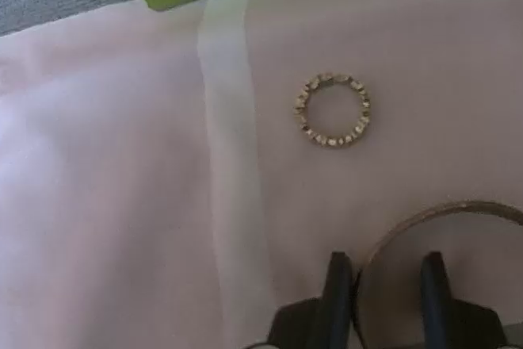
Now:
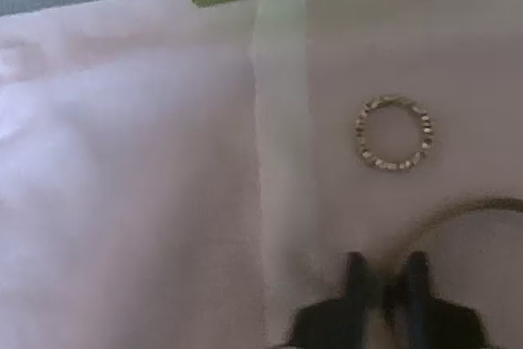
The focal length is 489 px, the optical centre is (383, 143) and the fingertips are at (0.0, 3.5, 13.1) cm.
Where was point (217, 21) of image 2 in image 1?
[168, 23]
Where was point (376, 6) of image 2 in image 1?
out of view
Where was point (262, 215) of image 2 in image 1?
[213, 198]
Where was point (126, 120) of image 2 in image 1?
[91, 122]
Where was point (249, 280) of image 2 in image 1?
[204, 261]
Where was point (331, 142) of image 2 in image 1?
[274, 123]
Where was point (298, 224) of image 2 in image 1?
[246, 204]
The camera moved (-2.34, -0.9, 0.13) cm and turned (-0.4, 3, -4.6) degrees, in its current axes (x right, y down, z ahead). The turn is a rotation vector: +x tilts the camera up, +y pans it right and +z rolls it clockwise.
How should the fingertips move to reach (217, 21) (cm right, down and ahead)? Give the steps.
In image 1: (168, 23)
Lens distortion: too large to triangulate
Depth by eye ≈ 14.5 cm
Right of the camera ≈ -5.2 cm
Down from the camera ≈ -3.9 cm
Offset = (right, down, depth) − fingertips = (-5.2, -3.9, 14.5) − (0.0, 3.5, 13.1) = (-5.2, -7.4, 1.4) cm
Would the fingertips close on that exact spot? no
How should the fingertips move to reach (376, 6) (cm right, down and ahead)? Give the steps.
In image 1: out of view, so can't triangulate
Depth by eye ≈ 15.0 cm
Right of the camera = (x − centre x) × depth / focal length = (376 − 383) × 15.0 / 489 = -0.2 cm
Down from the camera = (y − centre y) × depth / focal length = (6 − 143) × 15.0 / 489 = -4.2 cm
Offset = (right, down, depth) − fingertips = (-0.2, -4.2, 15.0) − (0.0, 3.5, 13.1) = (-0.2, -7.7, 1.9) cm
Would the fingertips close on that exact spot? no
